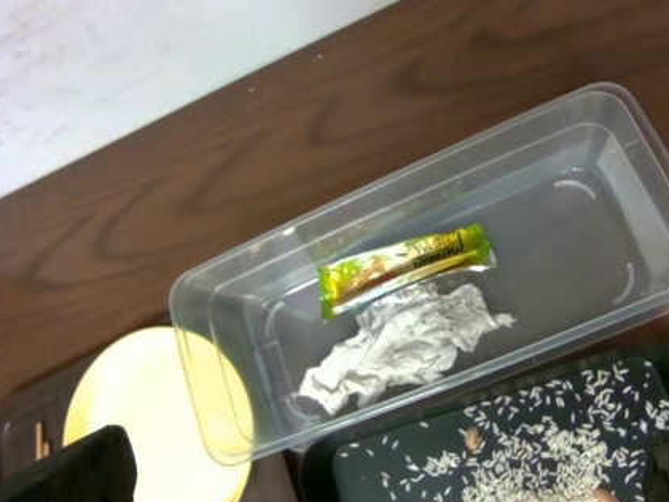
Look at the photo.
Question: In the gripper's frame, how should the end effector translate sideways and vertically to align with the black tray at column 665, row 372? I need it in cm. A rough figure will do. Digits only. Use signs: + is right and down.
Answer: 19, 13

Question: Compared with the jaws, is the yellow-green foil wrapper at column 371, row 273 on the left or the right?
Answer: left

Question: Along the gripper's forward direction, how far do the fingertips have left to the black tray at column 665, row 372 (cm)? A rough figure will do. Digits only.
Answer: 22

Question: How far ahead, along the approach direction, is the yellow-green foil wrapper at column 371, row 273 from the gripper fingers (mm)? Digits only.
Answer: 294

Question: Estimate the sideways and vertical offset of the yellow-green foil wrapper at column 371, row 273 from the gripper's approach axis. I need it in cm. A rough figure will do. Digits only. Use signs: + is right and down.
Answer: -1, 9

